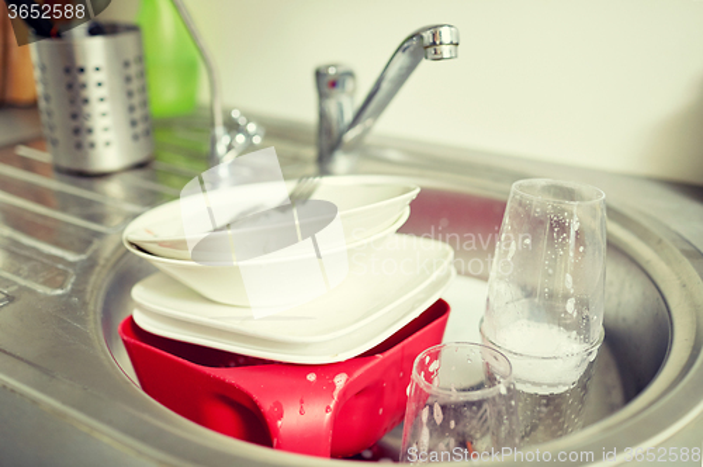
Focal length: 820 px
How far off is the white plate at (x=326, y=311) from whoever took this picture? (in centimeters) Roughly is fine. 54 cm
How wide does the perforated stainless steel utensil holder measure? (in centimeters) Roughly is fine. 11 cm
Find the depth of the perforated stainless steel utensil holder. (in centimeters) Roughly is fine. 81 cm
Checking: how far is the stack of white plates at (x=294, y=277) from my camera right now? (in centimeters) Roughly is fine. 54 cm
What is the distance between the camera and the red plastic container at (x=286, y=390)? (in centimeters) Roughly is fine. 50 cm
